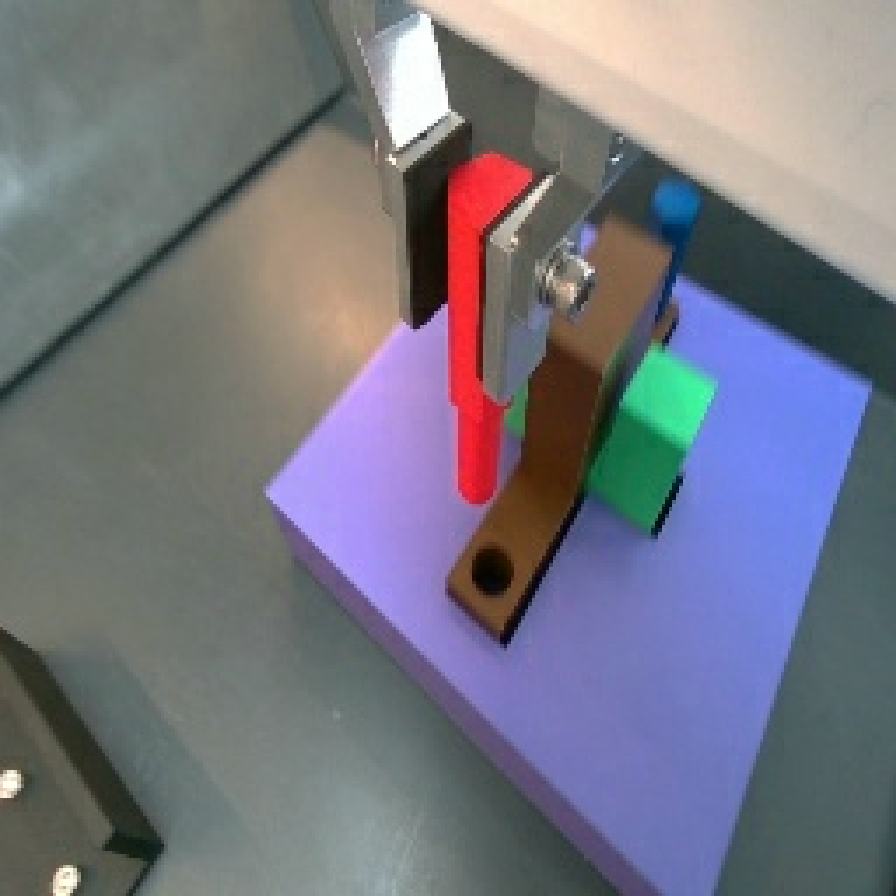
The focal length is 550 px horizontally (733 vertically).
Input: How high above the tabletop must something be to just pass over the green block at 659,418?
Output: 10.7 centimetres.
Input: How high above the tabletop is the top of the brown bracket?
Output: 13.3 centimetres.
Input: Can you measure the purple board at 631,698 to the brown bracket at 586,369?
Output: 10.6 centimetres.
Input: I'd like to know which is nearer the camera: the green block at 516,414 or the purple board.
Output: The purple board.
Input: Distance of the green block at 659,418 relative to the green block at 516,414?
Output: 7.6 centimetres.
